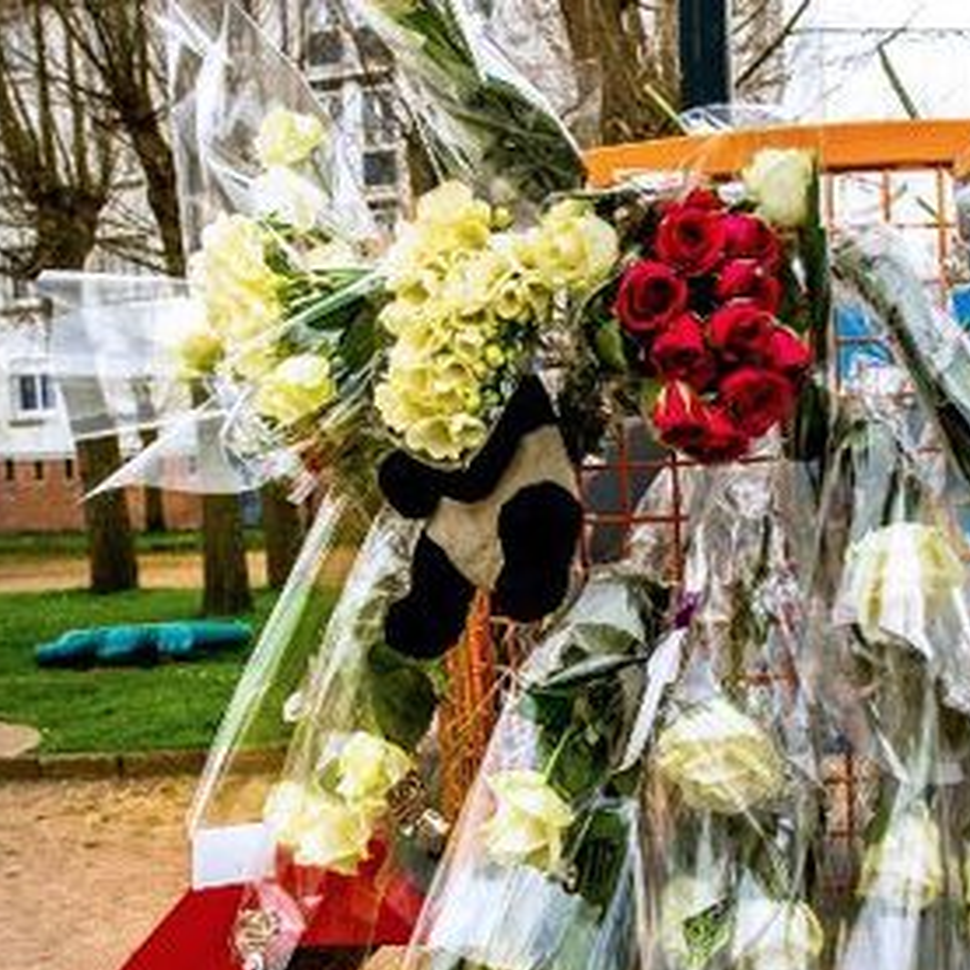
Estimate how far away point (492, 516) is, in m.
2.148
